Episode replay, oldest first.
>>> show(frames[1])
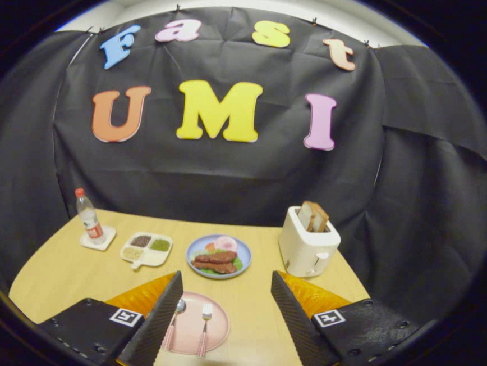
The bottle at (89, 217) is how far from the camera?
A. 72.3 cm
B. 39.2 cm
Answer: B
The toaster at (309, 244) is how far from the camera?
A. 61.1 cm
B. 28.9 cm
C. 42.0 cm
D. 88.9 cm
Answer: C
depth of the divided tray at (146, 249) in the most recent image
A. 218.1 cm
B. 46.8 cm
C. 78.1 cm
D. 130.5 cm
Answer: B
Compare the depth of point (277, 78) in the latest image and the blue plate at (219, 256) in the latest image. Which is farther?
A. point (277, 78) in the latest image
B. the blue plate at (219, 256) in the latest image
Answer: A
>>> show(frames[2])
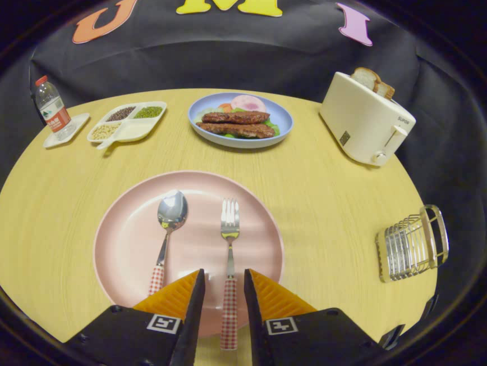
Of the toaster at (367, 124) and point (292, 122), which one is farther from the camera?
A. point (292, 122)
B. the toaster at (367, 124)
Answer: A
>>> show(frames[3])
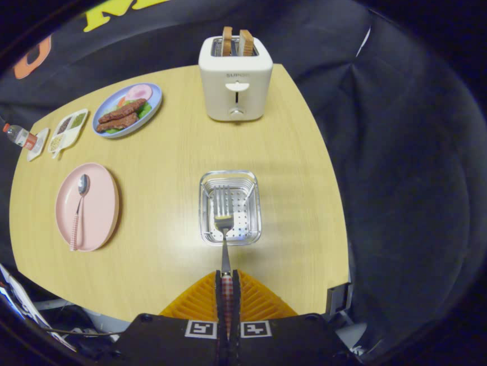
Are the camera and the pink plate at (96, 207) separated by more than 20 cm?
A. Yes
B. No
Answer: A
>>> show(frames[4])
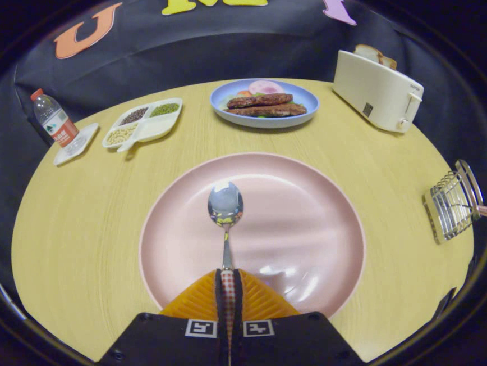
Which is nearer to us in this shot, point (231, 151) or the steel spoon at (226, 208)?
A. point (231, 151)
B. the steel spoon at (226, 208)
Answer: B
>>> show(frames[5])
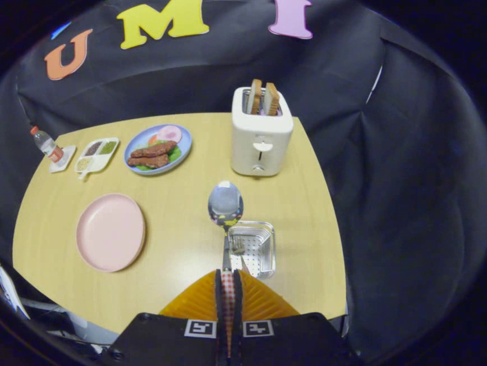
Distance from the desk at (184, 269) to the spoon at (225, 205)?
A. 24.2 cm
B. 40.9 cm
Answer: A
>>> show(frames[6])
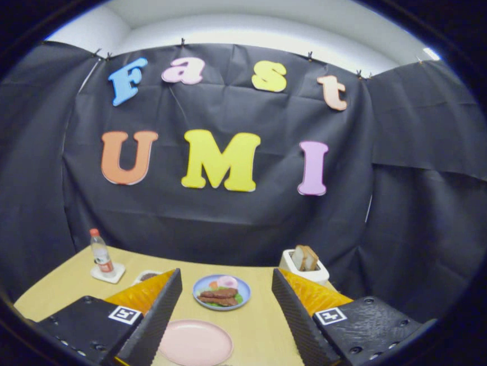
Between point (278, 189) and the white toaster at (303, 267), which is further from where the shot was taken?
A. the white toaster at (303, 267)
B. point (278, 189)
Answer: B
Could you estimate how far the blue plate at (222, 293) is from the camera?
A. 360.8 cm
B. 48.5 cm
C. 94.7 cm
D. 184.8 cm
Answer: B
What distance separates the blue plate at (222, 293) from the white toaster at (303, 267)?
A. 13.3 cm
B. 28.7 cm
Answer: B
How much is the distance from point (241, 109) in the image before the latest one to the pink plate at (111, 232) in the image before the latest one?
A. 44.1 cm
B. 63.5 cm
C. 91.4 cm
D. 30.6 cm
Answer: A
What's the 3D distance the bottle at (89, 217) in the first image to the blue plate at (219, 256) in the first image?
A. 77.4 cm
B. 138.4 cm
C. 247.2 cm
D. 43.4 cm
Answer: D
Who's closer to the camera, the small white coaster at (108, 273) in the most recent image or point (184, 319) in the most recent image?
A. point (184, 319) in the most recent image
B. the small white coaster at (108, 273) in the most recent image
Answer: A
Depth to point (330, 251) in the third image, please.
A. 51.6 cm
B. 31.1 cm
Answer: B
